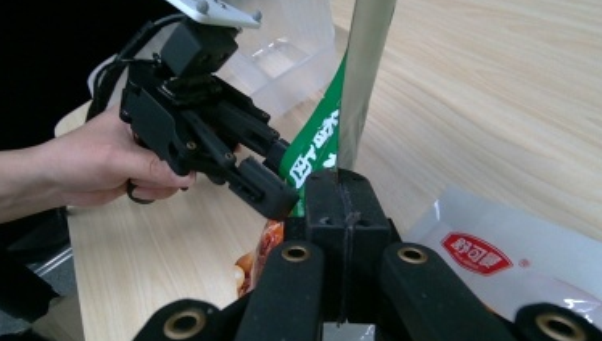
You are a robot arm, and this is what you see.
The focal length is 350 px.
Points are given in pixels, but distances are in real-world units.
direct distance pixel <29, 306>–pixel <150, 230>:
35.6 cm.
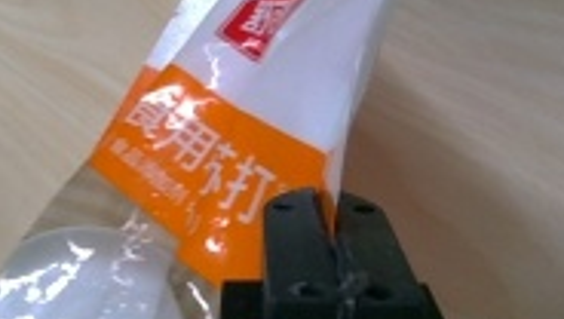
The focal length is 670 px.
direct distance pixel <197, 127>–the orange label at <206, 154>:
1.0 cm.
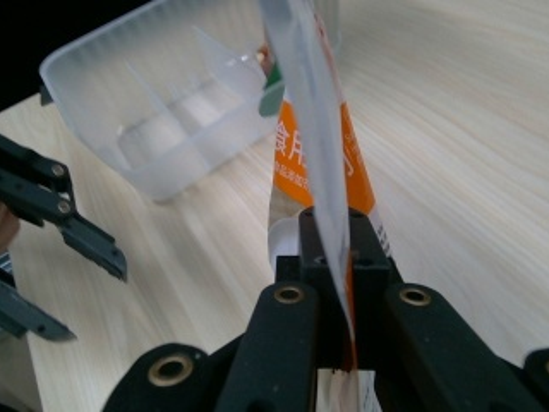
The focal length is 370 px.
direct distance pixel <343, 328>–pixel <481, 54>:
37.3 cm.
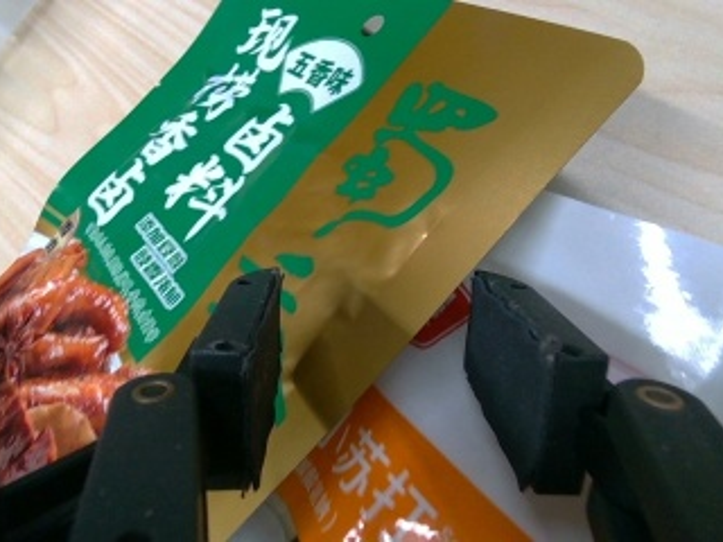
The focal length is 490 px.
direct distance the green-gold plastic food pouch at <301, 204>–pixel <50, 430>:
9.5 cm.
